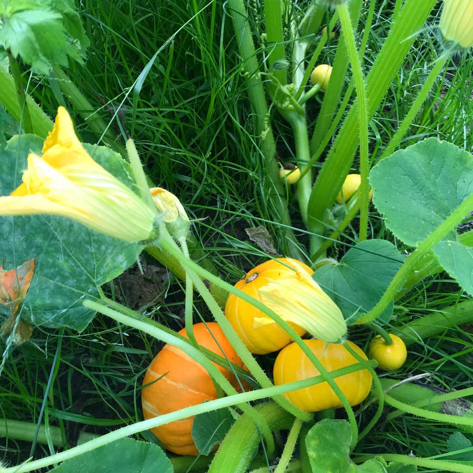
Edge to edge, how wide is the round yellow fruit located at (x=388, y=352)?
Answer:
approximately 4.5 cm
Tell me the actual length of the orange pumpkin located at (x=183, y=386).
Answer:
approximately 16.0 cm
The wilted yellow flower located at (x=303, y=305): how wide?
Answer:
approximately 4.4 cm
Looking at the picture, what's the actual width of the green leaf located at (x=361, y=278)?
Answer:
approximately 9.3 cm
